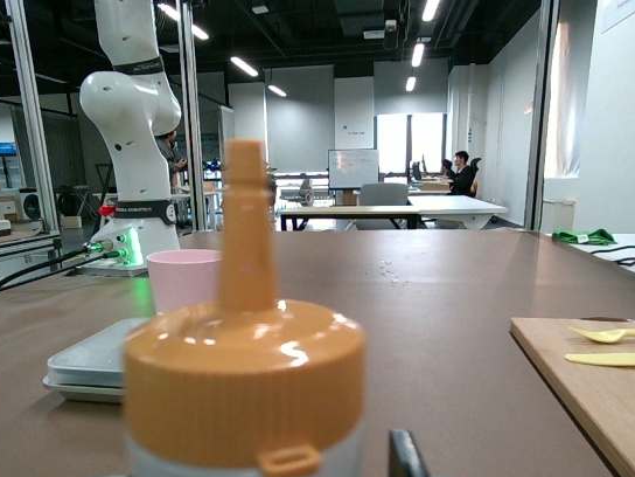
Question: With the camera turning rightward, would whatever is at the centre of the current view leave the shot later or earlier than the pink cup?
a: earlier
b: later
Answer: b

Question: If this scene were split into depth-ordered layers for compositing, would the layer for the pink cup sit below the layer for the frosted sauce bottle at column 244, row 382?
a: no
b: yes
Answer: b

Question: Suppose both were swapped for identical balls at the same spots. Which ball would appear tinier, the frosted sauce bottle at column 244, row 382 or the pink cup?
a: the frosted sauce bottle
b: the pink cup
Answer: b

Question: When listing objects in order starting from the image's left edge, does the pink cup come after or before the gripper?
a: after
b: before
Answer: b

